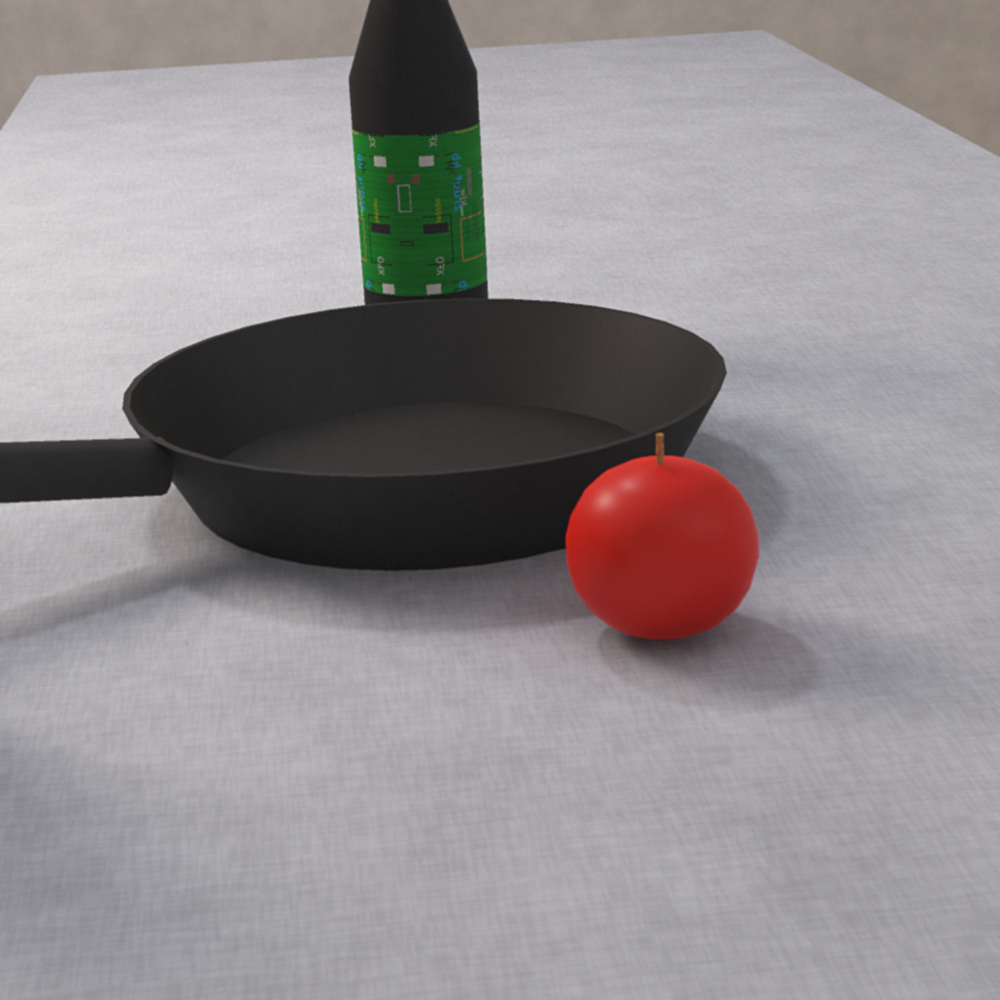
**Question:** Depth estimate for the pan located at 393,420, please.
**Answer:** 90.6 cm.

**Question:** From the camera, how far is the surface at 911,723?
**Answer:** 61.8 cm.

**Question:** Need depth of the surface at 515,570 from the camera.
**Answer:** 74.6 cm.

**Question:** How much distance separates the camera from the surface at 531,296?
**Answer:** 111.2 cm.

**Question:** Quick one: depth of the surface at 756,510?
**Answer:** 79.2 cm.

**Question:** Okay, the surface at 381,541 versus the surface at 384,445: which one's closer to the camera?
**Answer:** The surface at 381,541.

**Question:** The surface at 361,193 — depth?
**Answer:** 96.4 cm.

